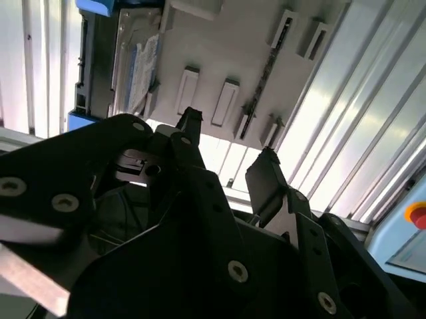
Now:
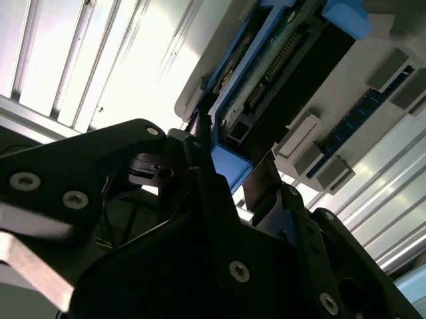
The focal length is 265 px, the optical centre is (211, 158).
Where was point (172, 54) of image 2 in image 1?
hidden
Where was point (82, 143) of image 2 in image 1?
on the gripper
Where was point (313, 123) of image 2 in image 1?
[231, 91]
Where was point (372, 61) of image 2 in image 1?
[264, 22]
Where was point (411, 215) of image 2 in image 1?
[372, 159]
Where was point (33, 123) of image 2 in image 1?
[20, 142]
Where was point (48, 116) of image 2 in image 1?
[27, 134]
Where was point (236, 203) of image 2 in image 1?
hidden
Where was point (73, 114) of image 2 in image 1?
[45, 128]
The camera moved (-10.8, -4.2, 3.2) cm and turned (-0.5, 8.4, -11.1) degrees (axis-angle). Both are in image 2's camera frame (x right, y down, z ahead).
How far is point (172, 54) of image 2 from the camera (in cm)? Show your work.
In image 1: hidden, so can't triangulate
Depth by eye: about 24.6 cm
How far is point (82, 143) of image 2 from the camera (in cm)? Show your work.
In image 1: it moves with the camera, so can't triangulate
Depth by eye: about 8.2 cm
